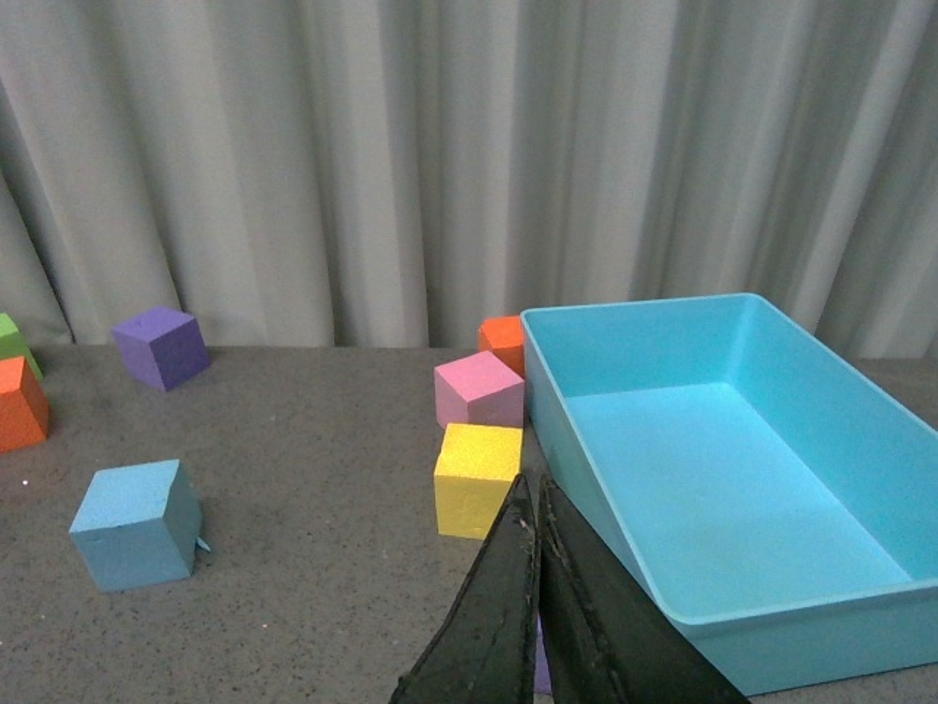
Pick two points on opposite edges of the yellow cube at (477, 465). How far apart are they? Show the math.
Actual size ≈ 8.3 cm
Endpoints: (472, 539), (480, 426)
Size in pixels = √((480 - 472)² + (539 - 426)²) = 113 px
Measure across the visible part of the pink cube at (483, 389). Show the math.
Actual size ≈ 7.8 cm
Endpoints: (436, 389), (523, 389)
Size in pixels = 523 - 436 = 87 px
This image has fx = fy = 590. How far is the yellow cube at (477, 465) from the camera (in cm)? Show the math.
Depth = focal length × actual size / size in pixels = 590 × 8.3 / 113 = 43.3 cm
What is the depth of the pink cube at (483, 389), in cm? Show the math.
Depth = focal length × actual size / size in pixels = 590 × 7.8 / 87 = 52.9 cm
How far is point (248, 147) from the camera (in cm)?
55.7
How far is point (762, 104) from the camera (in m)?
0.549
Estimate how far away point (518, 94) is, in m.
0.551
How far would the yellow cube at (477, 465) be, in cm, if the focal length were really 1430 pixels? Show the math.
Depth = focal length × actual size / size in pixels = 1430 × 8.3 / 113 = 105.0 cm
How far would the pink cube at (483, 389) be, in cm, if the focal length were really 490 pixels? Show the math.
Depth = focal length × actual size / size in pixels = 490 × 7.8 / 87 = 43.9 cm
